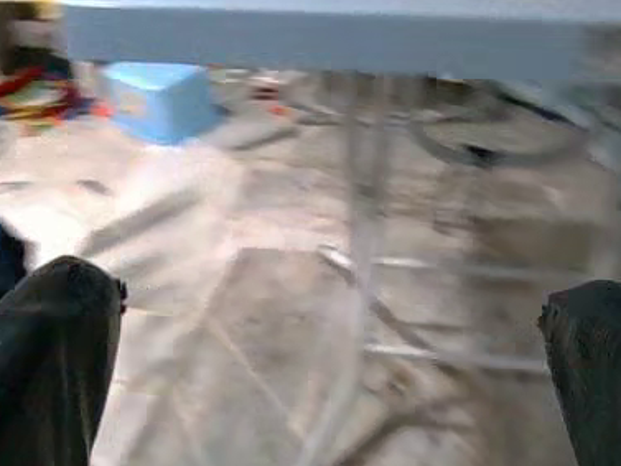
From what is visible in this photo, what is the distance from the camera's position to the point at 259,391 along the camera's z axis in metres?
1.17

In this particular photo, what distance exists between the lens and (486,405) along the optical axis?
1121 millimetres

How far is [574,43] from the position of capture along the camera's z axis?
1.433ft

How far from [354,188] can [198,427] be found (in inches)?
19.22

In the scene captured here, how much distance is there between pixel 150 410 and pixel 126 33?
31.80 inches

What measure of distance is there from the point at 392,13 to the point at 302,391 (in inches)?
32.76

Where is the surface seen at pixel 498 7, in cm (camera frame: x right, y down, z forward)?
(12.0, -14.4, 44.8)

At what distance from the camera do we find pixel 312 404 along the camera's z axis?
114.0 cm

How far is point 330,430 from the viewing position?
1.01 meters

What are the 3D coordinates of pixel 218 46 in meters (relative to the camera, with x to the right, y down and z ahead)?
(-0.065, -0.130, 0.480)

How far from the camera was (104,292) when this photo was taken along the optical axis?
3.69 inches

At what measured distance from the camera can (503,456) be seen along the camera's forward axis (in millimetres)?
1036

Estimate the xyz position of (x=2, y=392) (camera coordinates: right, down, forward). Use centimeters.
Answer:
(-3.0, 1.6, 6.3)

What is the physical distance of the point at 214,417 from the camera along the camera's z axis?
1122mm

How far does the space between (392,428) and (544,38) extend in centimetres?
78.7

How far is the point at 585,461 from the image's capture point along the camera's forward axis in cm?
9.0
